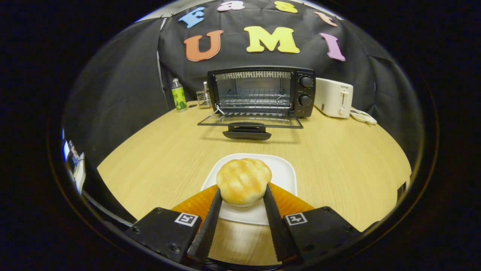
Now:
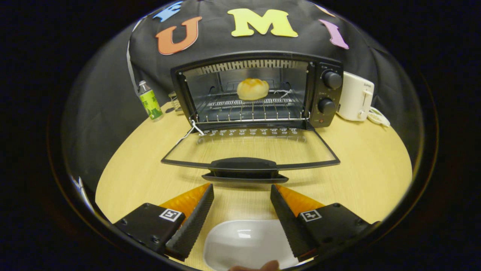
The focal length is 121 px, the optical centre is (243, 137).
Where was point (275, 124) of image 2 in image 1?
[269, 110]
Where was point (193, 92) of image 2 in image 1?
[219, 89]
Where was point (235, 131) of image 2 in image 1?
[243, 113]
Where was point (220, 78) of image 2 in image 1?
[235, 84]
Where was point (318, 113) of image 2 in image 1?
[299, 105]
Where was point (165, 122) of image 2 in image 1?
[188, 113]
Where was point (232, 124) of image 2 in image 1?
[242, 109]
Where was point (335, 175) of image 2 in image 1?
[310, 142]
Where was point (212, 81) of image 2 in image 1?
[230, 85]
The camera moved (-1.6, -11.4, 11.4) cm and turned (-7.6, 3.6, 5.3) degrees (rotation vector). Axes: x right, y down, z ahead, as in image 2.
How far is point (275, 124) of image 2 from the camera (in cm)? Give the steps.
In image 1: (269, 110)
Lens distortion: too large to triangulate
Depth ≈ 23.1 cm
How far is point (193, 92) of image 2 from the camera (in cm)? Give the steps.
In image 1: (219, 89)
Lens distortion: too large to triangulate
Depth ≈ 23.2 cm
